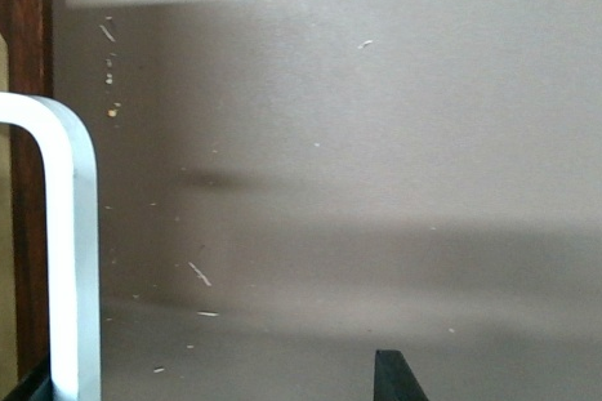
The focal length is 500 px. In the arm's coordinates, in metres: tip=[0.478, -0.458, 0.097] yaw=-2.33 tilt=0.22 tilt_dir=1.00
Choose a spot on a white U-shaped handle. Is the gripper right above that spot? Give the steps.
White U-shaped handle: at (59, 134)
Spot straight below the gripper: (284, 263)
Offset right in the picture: about -0.031 m
Offset up in the picture: about 0.077 m
Picture right, in the arm's axes = (cos(yaw), sin(yaw)) = (cos(-2.33), sin(-2.33)) = (-0.688, -0.725)
Picture up, in the arm's axes = (-sin(yaw), cos(yaw)) = (0.725, -0.688)
Move = offset right * picture right + offset up * picture up = -0.031 * (-0.688, -0.725) + 0.077 * (0.725, -0.688) = (0.077, -0.031) m
New position = tip + move = (0.478, -0.458) + (0.077, -0.031) = (0.555, -0.489) m
Length of the move = sqrt(0.077^2 + (-0.031)^2) = 0.083 m
Lined up (within 0.02 m)? 0.083 >= 0.02, so no
